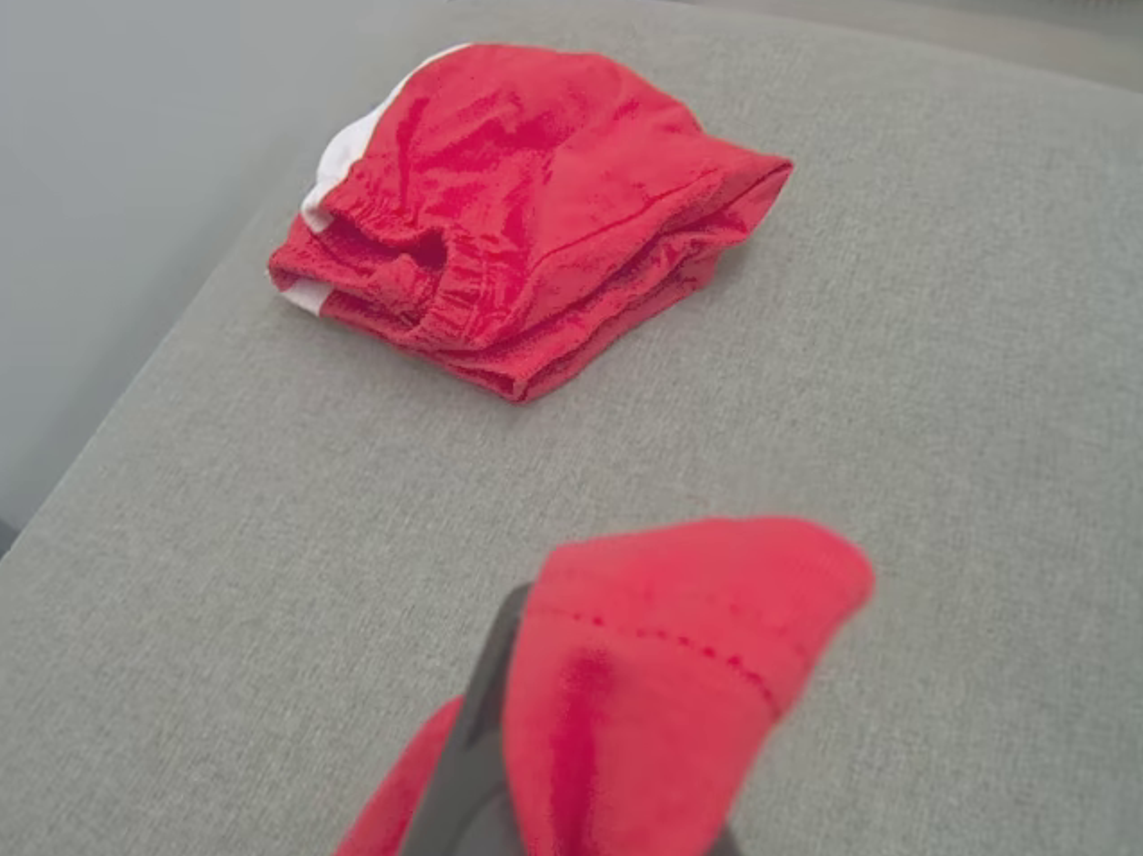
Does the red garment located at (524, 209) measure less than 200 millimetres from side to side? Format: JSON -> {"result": true}
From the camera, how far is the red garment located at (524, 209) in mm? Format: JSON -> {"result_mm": 351}
